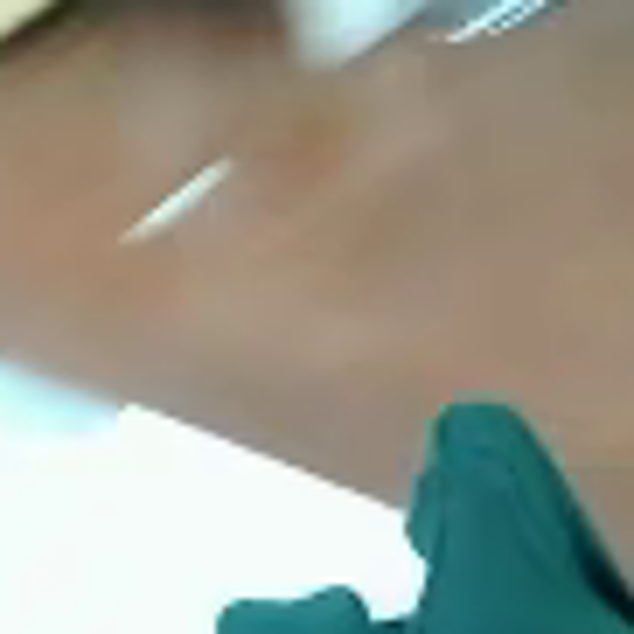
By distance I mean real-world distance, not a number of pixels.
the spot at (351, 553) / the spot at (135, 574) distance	127 millimeters
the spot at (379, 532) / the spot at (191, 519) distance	117 millimeters
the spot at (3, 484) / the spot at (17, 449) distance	31 millimeters
